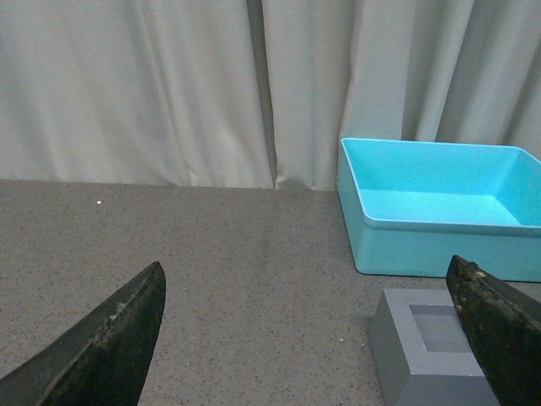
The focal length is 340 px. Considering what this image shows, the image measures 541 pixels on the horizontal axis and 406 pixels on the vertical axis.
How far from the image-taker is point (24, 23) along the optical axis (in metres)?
0.505

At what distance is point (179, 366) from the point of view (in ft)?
1.155

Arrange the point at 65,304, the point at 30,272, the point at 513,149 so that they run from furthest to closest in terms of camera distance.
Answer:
the point at 513,149
the point at 30,272
the point at 65,304

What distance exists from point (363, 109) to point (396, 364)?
40.2 centimetres

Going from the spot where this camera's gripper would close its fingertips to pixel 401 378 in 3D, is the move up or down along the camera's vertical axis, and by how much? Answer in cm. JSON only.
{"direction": "down", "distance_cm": 12.9}

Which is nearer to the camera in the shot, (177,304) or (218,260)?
(177,304)

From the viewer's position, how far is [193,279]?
0.455 meters

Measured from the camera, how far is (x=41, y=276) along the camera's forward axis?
450 mm

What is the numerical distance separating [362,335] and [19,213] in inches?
22.75

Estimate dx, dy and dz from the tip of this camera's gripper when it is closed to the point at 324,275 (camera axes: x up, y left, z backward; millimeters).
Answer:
(-74, -65, -365)

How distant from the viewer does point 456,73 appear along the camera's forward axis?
55.0 centimetres

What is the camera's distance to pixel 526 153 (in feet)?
1.919

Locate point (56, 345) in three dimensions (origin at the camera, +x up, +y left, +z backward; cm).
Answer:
(-2.7, 4.2, -6.6)

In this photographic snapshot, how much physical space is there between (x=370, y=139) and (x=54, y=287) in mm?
538

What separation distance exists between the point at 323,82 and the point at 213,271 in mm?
347

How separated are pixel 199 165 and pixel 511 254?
1.657 ft

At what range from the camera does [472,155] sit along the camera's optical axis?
0.609 metres

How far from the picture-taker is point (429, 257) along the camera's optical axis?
43.7cm

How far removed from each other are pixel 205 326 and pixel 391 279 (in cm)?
25.5

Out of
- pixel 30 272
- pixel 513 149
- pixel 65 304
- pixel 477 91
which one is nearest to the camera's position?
pixel 65 304

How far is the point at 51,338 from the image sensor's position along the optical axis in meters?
0.374

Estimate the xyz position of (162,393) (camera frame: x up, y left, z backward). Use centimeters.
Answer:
(-18.2, 10.5, -32.9)

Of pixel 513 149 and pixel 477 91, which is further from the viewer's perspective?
pixel 513 149

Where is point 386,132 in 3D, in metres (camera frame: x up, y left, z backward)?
(0.134, -0.205, -0.592)

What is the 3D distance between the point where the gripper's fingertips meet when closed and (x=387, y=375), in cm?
28.1

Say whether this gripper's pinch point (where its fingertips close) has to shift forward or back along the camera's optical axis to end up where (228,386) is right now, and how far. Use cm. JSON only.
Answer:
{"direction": "forward", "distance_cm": 23.5}
